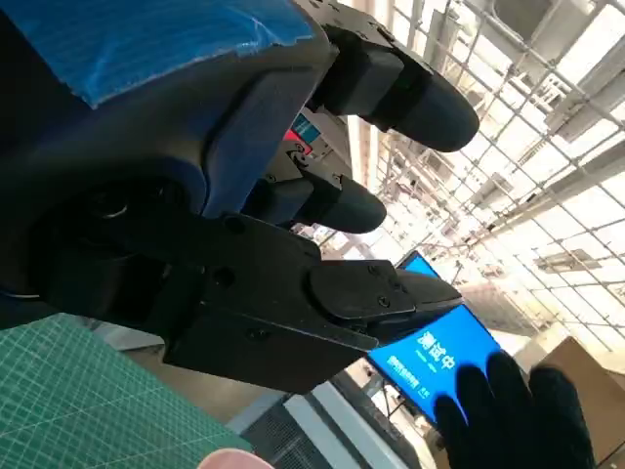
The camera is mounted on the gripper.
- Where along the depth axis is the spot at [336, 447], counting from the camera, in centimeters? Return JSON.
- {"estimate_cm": 98.5}
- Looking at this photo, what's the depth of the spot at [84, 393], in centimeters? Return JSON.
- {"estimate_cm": 36.2}
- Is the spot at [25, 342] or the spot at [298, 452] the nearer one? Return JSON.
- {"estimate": "spot at [25, 342]"}
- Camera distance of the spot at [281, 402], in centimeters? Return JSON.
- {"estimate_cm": 104.4}
